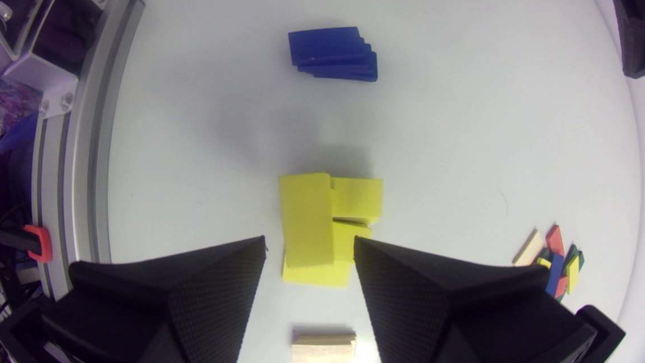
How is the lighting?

Bright, with soft shadows

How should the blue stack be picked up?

Grip it gently from opposite sides so the loosely stacked pieces don't slide apart.

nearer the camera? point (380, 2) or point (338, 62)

Point (338, 62) sits closer.

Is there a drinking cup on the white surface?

No, there is no drinking cup in view.

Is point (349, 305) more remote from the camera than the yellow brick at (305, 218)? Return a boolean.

true

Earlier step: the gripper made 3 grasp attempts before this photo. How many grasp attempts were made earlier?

The gripper made 3 grasp attempts earlier.

